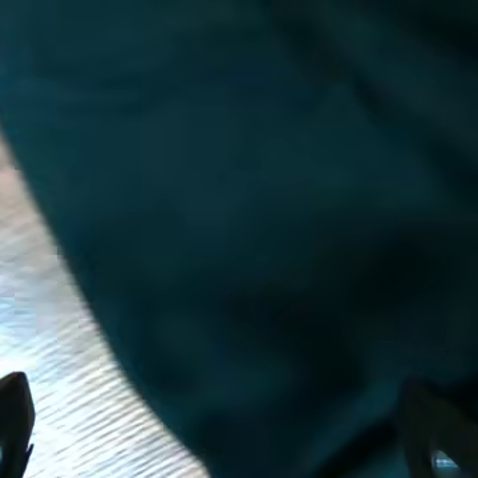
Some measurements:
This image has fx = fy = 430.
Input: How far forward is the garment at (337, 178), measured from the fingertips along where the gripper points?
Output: 5.6 cm more.
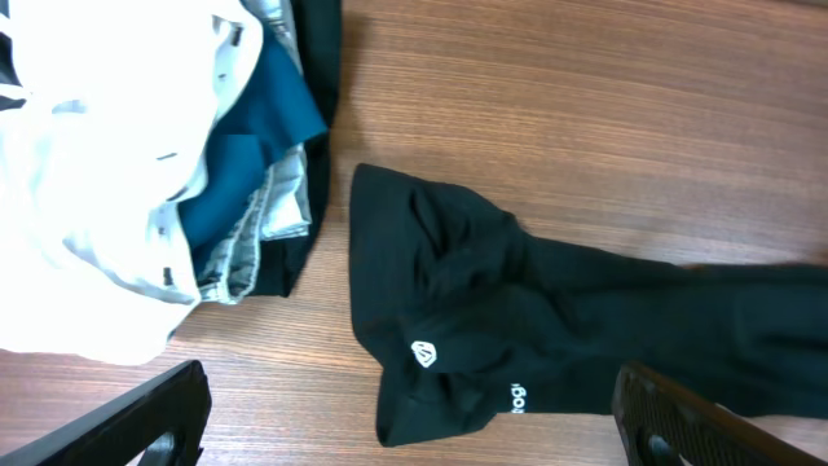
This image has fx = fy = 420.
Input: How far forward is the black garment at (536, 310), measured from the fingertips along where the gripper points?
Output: 21.2 cm more.
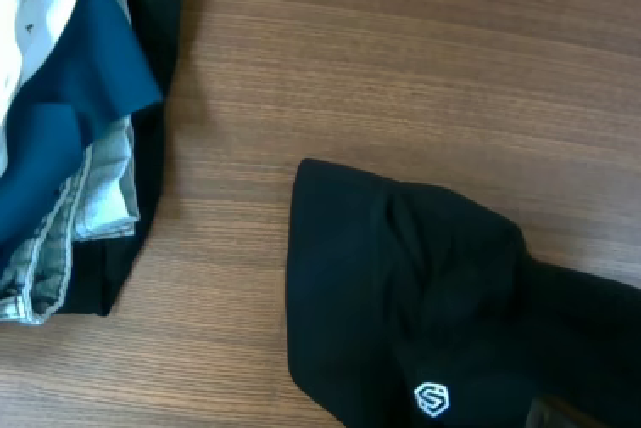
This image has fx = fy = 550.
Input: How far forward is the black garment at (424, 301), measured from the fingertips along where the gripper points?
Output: 22.4 cm more.
